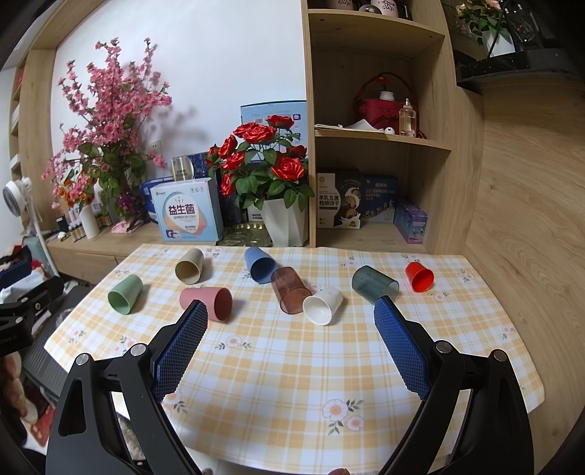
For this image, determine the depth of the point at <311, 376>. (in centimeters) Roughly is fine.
33
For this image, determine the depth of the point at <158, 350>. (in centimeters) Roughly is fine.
7
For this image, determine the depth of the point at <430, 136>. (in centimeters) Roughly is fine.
61
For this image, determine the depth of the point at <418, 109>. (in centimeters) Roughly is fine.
65
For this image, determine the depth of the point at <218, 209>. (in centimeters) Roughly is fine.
85
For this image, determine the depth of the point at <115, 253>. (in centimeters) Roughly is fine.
82
